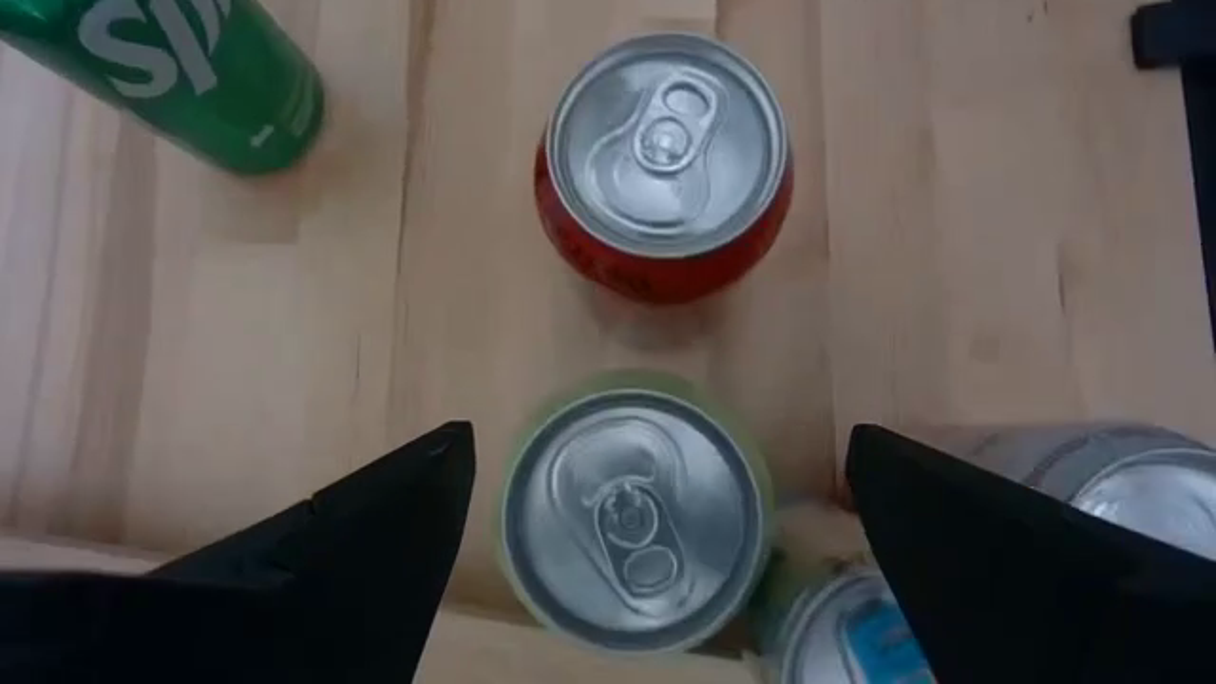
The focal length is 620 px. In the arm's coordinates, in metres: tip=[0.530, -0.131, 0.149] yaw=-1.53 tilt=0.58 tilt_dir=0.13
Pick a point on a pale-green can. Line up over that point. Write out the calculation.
Pale-green can: pixel (637, 512)
Going straight down, the gripper lands at: (666, 462)
Error right in the picture ≈ -0.006 m
Error up in the picture ≈ -0.011 m
Picture right, in the arm's axes = (cos(yaw), sin(yaw)) = (cos(-1.53), sin(-1.53)) = (0.041, -0.999)
Picture up, in the arm's axes = (-sin(yaw), cos(yaw)) = (0.999, 0.041)
Move = error right · picture right + error up · picture up = -0.006 · (0.041, -0.999) + (-0.011) · (0.999, 0.041) = (-0.011, 0.006) m
Goal = tip + move = (0.530, -0.131) + (-0.011, 0.006) = (0.519, -0.125) m
Length of the move = √((-0.011)² + 0.006²) = 0.013 m
Already lined up (within 0.02 m)? 0.013 < 0.02, so yes
